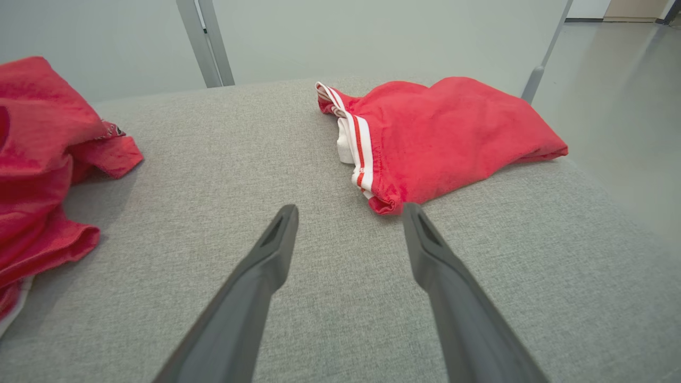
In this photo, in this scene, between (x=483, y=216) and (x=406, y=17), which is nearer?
(x=483, y=216)

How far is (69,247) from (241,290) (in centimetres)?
18.3

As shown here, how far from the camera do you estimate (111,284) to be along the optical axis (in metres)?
0.160

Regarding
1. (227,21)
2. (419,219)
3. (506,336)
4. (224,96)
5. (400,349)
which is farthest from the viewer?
(227,21)

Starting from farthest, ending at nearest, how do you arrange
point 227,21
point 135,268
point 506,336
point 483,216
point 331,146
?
point 227,21, point 331,146, point 483,216, point 135,268, point 506,336

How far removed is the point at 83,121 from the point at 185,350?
0.227 metres

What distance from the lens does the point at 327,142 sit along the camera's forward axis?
0.866ft

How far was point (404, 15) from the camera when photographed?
685 millimetres

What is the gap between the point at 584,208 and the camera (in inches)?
8.40

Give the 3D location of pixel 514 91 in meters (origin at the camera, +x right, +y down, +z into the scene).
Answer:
(0.604, -0.345, 0.893)

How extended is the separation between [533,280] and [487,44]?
2.753 ft

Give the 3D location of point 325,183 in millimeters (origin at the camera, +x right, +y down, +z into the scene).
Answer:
(-11, -6, 221)

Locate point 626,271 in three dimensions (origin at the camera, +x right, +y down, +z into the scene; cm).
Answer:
(20.3, 5.6, 17.6)

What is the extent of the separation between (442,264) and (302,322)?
0.104 metres

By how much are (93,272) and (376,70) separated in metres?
0.771

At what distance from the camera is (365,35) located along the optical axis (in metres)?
0.700

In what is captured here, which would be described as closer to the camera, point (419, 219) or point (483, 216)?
point (419, 219)

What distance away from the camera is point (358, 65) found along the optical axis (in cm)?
74.8

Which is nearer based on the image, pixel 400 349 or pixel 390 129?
pixel 400 349

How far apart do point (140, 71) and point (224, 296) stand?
32.05 inches

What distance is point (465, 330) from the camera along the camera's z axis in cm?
6.2

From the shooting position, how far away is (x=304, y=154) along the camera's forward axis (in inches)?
9.79

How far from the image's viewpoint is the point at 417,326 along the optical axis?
150 millimetres
